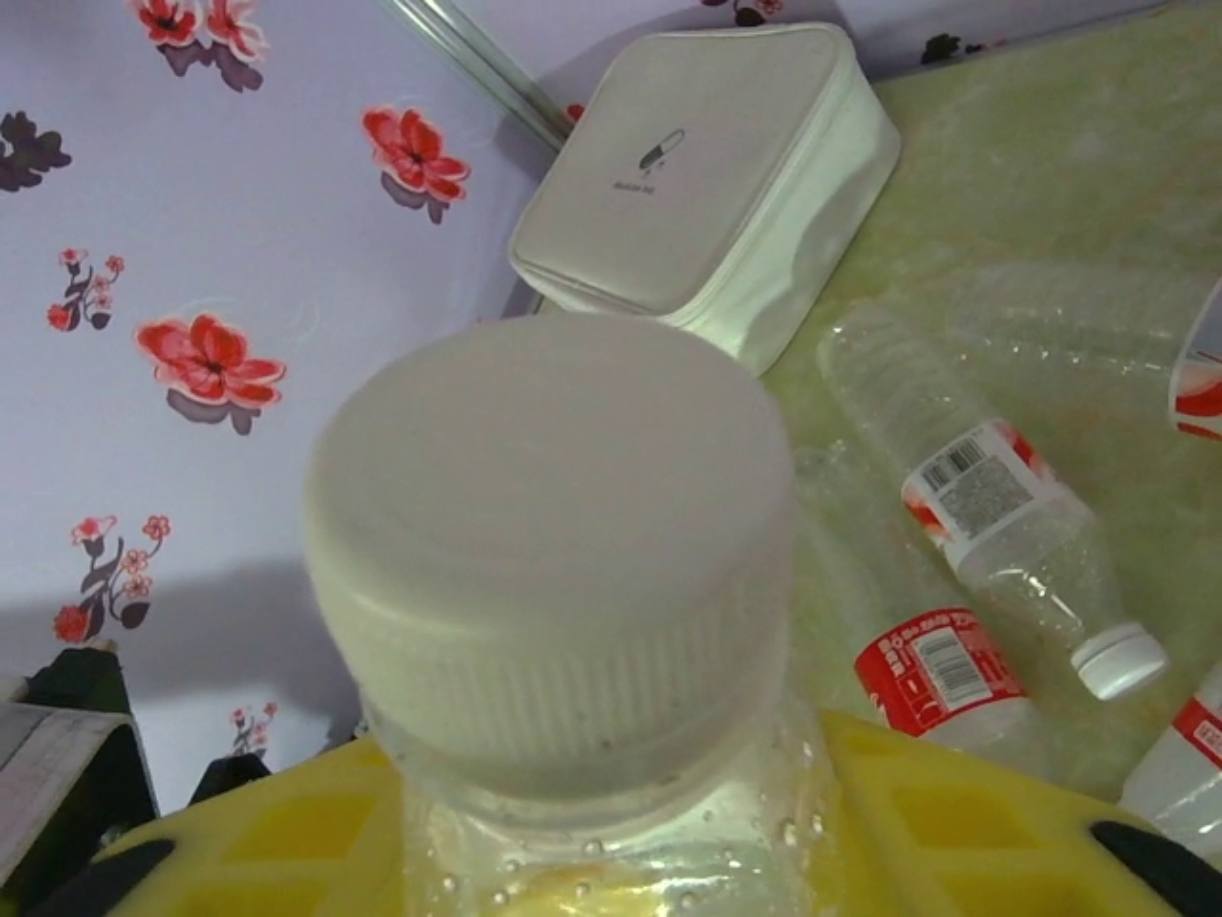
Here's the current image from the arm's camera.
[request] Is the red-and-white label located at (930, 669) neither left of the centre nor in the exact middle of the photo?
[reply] Yes
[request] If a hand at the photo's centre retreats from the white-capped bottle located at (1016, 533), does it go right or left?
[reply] Left
